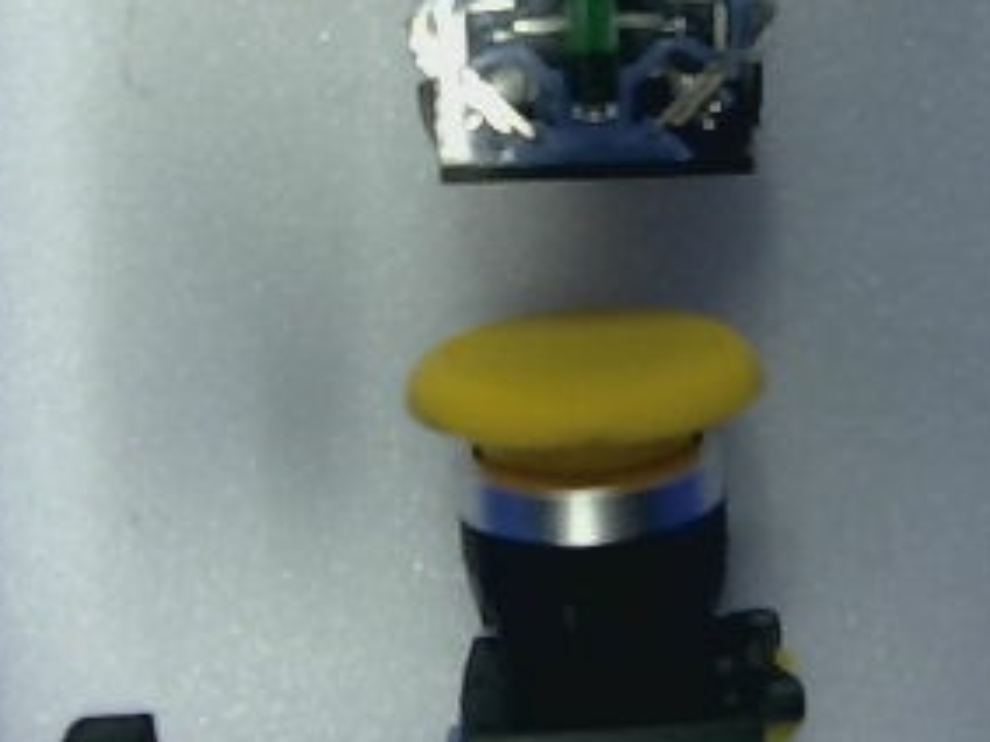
**How long is the yellow-capped push-button at (592, 393) in actual size? Roughly is fine.**
Around 36mm.

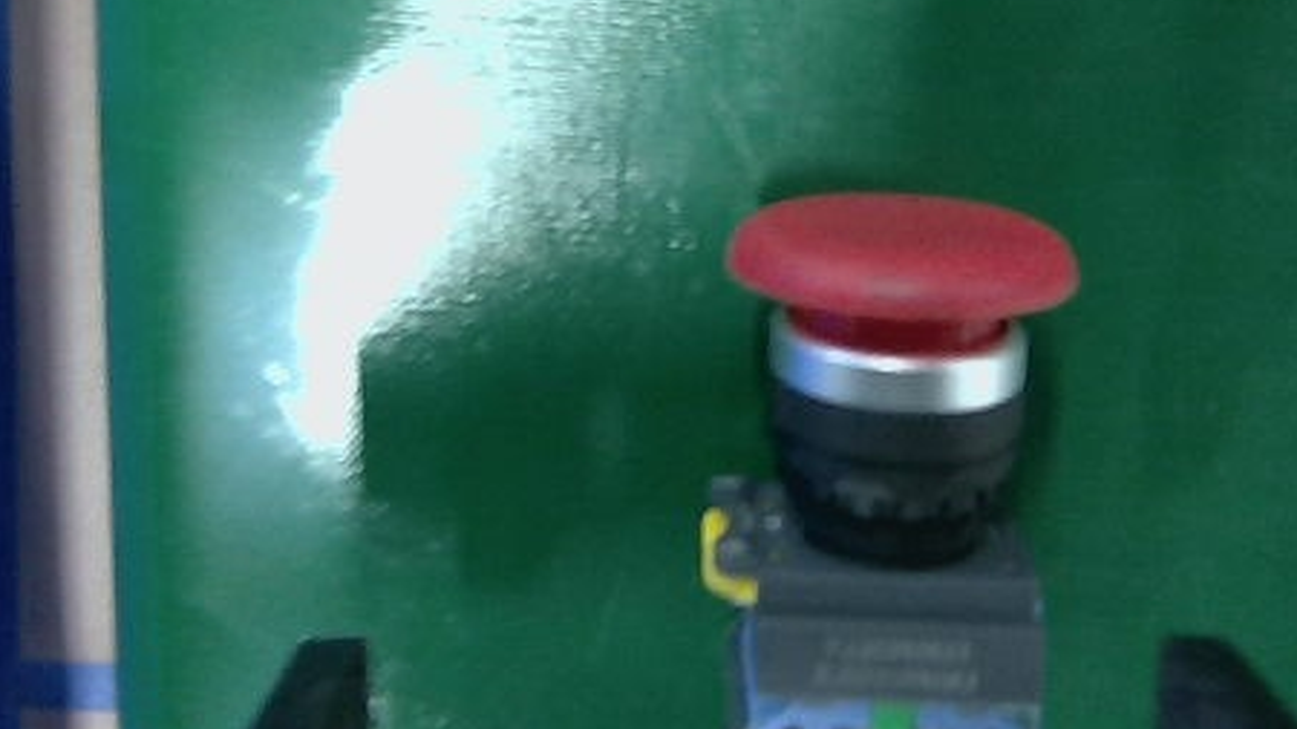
**How long is the red-capped button in actual size? Roughly is fine.**
Around 44mm.

